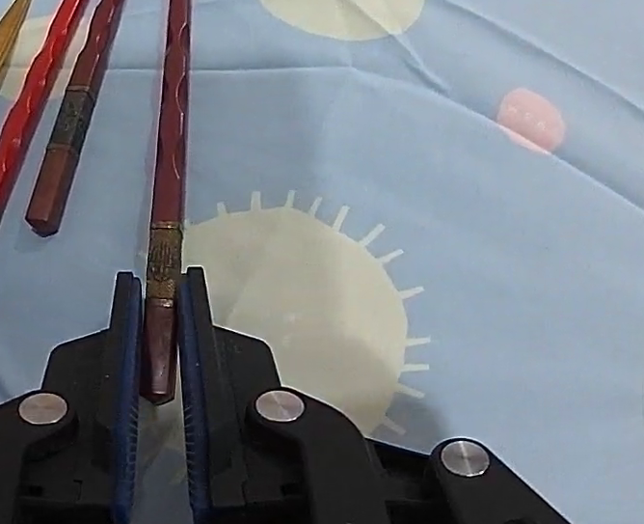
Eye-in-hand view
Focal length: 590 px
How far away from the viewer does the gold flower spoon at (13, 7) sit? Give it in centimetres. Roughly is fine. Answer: 16 cm from the camera.
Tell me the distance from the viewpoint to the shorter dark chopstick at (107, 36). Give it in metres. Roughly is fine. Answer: I'd estimate 0.15 m.
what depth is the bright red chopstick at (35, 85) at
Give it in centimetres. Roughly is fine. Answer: 14 cm from the camera.
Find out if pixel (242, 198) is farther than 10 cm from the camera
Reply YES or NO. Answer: YES
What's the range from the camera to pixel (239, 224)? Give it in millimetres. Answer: Looks like 138 mm.
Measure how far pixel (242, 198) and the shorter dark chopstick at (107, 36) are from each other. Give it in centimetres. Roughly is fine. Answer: Just about 7 cm.
